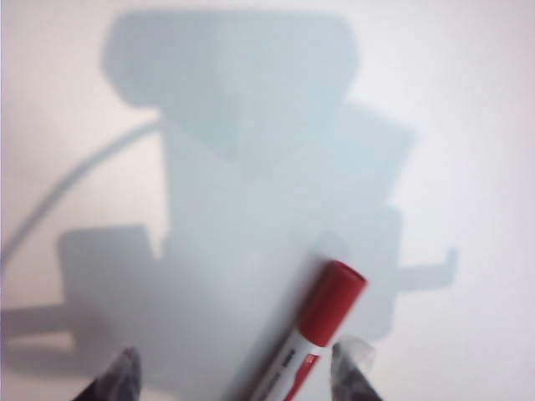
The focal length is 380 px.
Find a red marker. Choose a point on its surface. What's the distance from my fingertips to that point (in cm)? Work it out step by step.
Where the fingertips would meet: at (236, 347), depth ≈ 9.6 cm
Red marker: at (340, 286), depth ≈ 15.5 cm
Forward = object depth − fingertip depth = 15.5 − 9.6 = 5.9 cm
Right of the fingertips ≈ 3.7 cm
Down from the fingertips ≈ -0.2 cm
Total distance = √(forward² + right² + down²) = √(5.9² + 3.7² + (-0.2)²) = 7.0 cm
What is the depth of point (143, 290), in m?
0.149
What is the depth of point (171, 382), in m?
0.163
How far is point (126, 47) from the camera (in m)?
0.123
